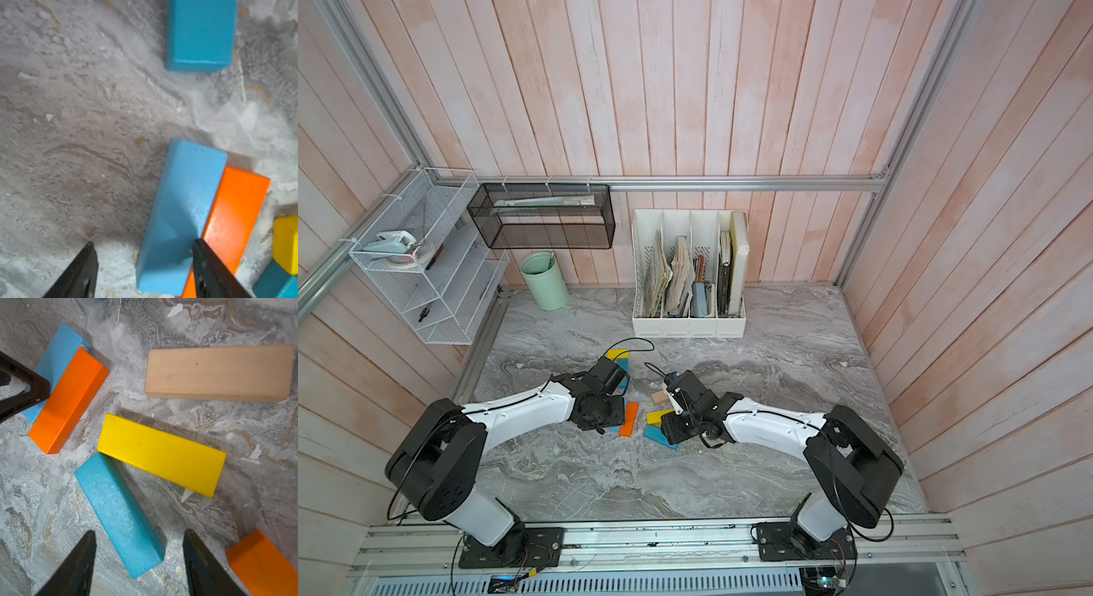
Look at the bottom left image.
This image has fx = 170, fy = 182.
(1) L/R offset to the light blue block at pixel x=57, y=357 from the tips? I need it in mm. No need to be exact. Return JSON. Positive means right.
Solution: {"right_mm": -76}
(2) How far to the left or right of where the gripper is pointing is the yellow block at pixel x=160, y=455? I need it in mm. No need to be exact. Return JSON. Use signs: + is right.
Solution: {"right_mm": 13}
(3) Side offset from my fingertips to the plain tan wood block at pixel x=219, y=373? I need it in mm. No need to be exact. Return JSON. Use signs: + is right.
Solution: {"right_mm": 51}
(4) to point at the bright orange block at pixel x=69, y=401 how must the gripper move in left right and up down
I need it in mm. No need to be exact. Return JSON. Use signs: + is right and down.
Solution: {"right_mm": -63, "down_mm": -55}
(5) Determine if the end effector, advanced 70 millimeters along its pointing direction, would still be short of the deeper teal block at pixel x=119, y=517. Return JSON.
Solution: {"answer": false}
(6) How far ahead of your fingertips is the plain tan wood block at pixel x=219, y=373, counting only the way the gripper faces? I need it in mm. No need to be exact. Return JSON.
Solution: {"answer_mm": 56}
